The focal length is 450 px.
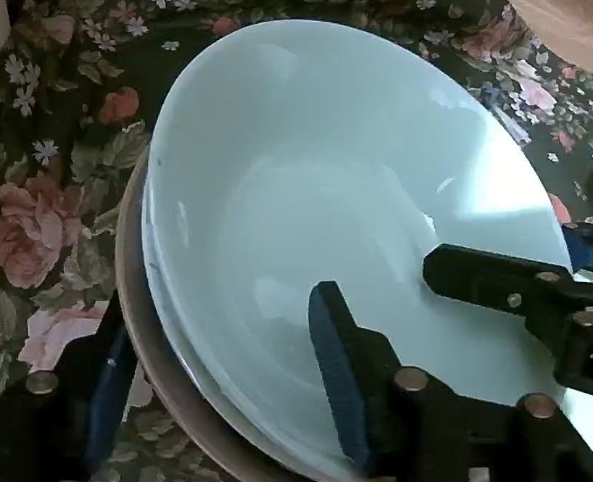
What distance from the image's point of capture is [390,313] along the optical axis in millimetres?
157

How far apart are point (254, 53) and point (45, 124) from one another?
11.2 cm

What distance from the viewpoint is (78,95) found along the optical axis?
19.6cm

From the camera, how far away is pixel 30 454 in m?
0.056

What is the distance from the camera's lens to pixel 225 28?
24.9 cm

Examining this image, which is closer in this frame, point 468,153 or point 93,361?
point 93,361

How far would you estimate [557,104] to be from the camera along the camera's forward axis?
335 mm

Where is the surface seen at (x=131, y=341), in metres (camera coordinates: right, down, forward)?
(-0.036, 0.023, 0.093)

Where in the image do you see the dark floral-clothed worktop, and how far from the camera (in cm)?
(54,119), 17.9 cm

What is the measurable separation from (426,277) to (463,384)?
0.042 meters

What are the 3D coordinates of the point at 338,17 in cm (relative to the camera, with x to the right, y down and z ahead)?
(3.3, -15.3, 28.1)

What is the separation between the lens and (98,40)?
218mm

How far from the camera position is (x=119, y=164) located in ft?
0.611

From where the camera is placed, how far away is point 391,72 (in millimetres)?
158

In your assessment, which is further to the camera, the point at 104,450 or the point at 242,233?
the point at 242,233

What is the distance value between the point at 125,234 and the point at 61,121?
12.4 cm

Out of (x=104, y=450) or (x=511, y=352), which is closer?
(x=104, y=450)

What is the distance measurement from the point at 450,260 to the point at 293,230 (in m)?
0.057

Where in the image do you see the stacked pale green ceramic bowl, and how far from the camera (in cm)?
[321,178], 16.5 cm
